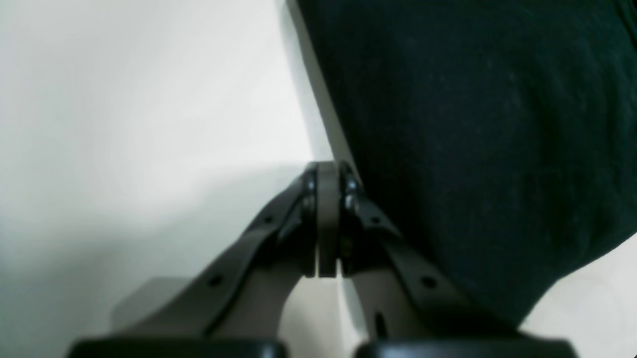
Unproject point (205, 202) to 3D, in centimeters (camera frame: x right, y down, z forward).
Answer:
(-5.1, 0.9, 11.6)

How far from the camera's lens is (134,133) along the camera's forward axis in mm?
113

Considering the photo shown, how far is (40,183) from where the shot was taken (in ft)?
0.352

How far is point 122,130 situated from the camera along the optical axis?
11.3cm

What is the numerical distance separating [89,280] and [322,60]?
0.452 ft

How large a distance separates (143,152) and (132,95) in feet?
0.082

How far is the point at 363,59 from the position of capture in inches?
5.20

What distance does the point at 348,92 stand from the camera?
13.0 centimetres

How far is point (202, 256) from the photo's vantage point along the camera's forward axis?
11.5 cm

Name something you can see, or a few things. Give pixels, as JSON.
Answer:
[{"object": "shirt", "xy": [473, 149]}]

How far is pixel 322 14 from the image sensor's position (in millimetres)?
131

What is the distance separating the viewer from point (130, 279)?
0.363 ft

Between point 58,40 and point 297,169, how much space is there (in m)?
0.113

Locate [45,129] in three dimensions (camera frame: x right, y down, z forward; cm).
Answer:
(-11.4, -2.1, 10.8)

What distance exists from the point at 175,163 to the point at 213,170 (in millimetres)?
16
